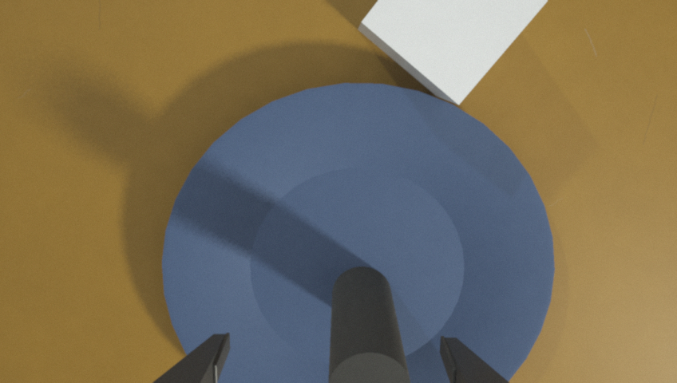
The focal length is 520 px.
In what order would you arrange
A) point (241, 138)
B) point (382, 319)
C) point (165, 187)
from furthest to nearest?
point (165, 187)
point (241, 138)
point (382, 319)

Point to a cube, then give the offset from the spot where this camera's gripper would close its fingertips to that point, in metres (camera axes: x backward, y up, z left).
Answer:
(447, 38), offset (-0.049, 0.110, -0.046)

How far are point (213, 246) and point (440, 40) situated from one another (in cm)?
15.7

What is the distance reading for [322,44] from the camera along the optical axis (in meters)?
0.263

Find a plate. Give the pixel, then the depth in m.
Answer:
(350, 210), 0.281 m

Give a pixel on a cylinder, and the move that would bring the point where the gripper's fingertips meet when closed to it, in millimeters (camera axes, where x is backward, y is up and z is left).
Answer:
(365, 330), offset (-58, -12, -12)

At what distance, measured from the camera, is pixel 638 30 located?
0.261m

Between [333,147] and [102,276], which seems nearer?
[333,147]

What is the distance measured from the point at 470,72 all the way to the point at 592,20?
0.093 meters

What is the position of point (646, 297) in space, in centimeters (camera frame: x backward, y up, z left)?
(-29.6, -6.1, -17.6)

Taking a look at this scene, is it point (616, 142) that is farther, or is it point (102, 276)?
point (102, 276)

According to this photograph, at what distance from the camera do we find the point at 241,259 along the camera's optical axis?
28.6 centimetres

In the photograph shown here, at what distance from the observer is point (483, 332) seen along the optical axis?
29.1 centimetres

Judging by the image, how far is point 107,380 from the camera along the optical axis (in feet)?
1.024

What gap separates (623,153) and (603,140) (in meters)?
0.014

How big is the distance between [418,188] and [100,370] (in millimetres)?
218

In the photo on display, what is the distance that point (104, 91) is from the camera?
27.0 cm

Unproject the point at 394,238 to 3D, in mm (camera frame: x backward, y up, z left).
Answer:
(-284, -26, -31)

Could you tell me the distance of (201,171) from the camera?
0.263 metres

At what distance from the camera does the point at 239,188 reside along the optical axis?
271 mm
